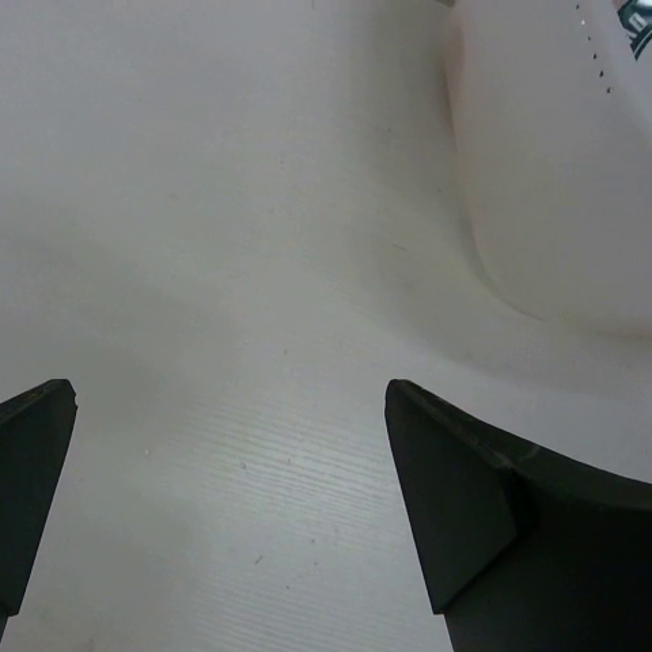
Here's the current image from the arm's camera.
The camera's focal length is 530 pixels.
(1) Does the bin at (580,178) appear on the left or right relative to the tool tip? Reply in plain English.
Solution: To reach the bin at (580,178), the hand has to go right.
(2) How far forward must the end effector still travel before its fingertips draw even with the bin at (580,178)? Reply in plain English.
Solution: In the pointing direction, the distance still to close between the jaws and the bin at (580,178) is 6.1 inches.
